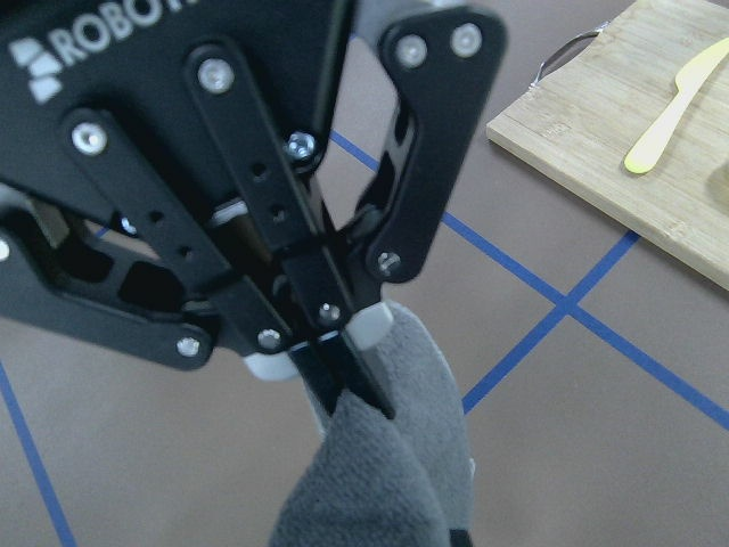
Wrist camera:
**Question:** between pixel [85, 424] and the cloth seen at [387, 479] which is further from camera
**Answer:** pixel [85, 424]

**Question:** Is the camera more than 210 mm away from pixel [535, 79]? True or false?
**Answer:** True.

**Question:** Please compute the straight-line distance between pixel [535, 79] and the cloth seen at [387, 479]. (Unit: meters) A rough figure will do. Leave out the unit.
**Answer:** 0.48

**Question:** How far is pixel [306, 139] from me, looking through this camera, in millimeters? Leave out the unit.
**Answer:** 106

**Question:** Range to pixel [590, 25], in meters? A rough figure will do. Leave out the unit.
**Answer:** 0.54

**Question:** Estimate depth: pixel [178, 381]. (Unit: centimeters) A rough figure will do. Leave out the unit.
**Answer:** 45

